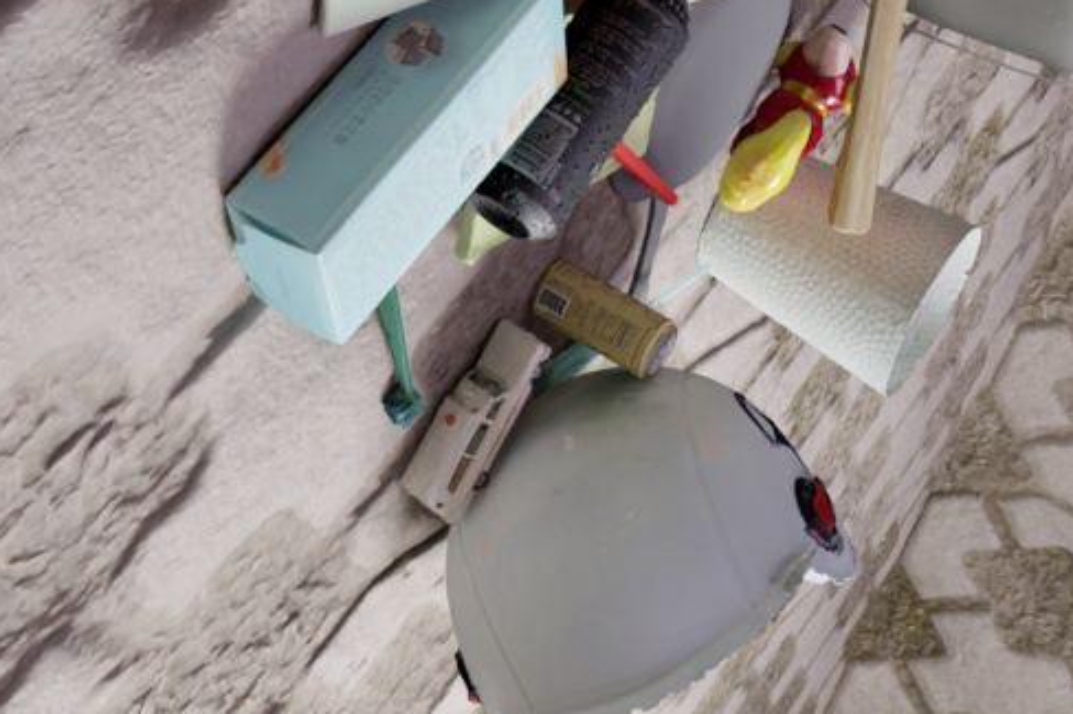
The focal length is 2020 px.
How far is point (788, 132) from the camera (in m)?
1.29
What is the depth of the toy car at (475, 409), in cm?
111.8
